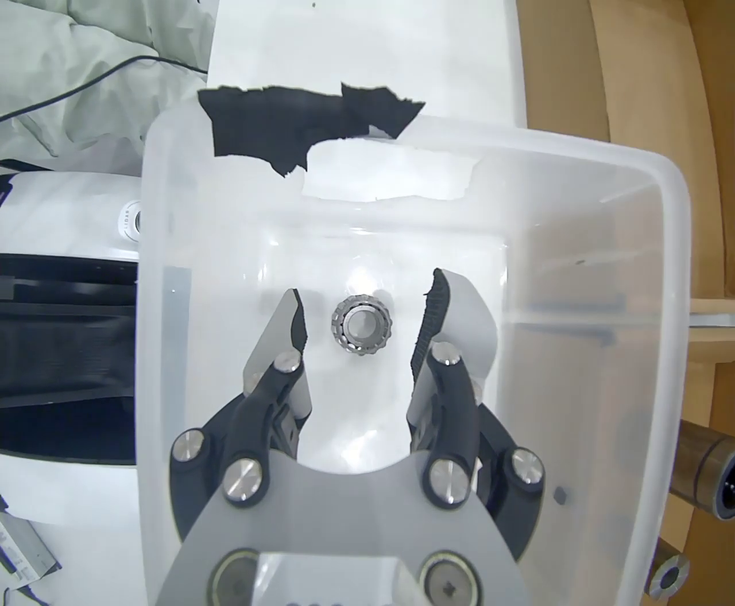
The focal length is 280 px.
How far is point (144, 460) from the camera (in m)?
0.078
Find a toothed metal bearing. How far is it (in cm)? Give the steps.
Location: (363, 325)
Edge pixels: (333, 312), (389, 336)
Size in the image = sqrt((389 - 333)^2 + (336 - 312)^2) = 61 px
Actual size ≈ 3.7 cm
Distance = focal length * actual size / size in the image = 280 * 3.7 / 61 = 17.0 cm
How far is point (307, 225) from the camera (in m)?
0.179
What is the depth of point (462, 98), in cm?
18.9
